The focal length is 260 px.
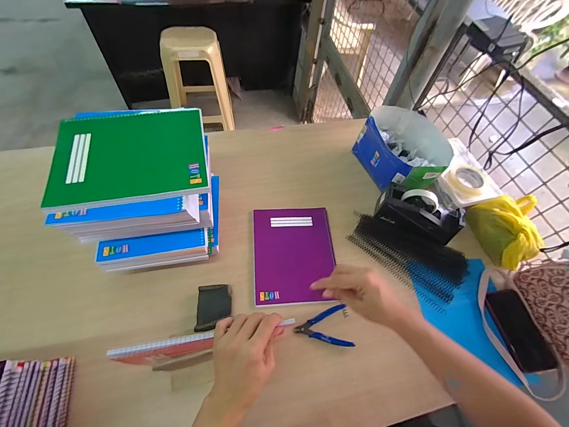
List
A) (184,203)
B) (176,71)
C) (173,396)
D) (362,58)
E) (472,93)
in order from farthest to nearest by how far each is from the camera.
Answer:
(176,71), (362,58), (472,93), (173,396), (184,203)

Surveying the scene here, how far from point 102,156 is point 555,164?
1.06 metres

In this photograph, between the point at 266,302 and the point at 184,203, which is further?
the point at 266,302

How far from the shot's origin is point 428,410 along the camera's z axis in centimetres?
52.7

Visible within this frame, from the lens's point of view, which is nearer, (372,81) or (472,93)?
(472,93)

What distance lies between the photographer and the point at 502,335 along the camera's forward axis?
2.074 ft

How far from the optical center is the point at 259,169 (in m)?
0.87

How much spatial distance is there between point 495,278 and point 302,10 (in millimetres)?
2516

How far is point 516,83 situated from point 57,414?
4.191 ft

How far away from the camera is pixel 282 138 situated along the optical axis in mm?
932

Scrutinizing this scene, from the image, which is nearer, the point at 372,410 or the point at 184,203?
the point at 184,203

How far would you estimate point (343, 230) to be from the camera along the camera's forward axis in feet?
2.48

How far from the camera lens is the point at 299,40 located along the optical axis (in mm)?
2496

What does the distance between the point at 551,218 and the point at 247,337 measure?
0.87 meters

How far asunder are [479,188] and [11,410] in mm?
1155

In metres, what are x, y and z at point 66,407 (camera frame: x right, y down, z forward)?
(-0.401, 0.356, 0.482)

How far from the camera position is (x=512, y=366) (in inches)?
23.82

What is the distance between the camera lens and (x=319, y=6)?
185.0 cm

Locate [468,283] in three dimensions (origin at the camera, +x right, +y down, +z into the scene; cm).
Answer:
(48.5, 18.4, 69.1)

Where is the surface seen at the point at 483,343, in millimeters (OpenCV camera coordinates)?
(480, 312, 633)

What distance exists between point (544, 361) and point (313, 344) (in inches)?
27.26

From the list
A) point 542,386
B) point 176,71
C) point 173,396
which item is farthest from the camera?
point 176,71

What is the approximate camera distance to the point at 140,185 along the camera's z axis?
1.748ft
